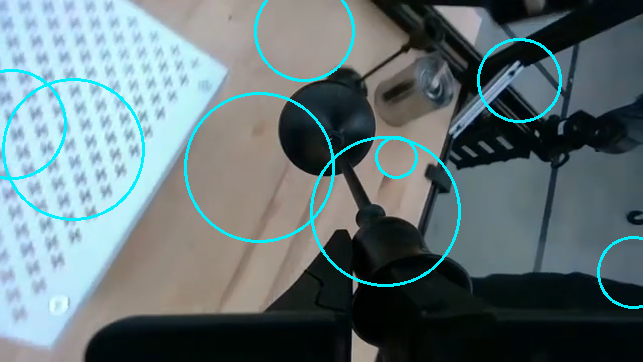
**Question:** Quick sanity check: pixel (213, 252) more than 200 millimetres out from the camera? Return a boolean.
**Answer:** true

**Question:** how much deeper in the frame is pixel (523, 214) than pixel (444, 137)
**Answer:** The additional distance from the camera to pixel (523, 214), beyond pixel (444, 137), is 1468 millimetres.

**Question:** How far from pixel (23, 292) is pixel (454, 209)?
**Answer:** The actual distance between pixel (454, 209) and pixel (23, 292) is close to 1794 millimetres.

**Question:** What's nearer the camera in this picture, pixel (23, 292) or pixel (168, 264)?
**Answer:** Comparing how far pixel (23, 292) and pixel (168, 264) are from the camera, the nearer is pixel (23, 292).

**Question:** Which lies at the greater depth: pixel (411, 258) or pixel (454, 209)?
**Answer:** In terms of distance to the camera, between pixel (411, 258) and pixel (454, 209) the larger belongs to pixel (454, 209).

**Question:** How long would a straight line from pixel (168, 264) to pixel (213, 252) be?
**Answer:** The direct distance between pixel (168, 264) and pixel (213, 252) works out to 47 millimetres.

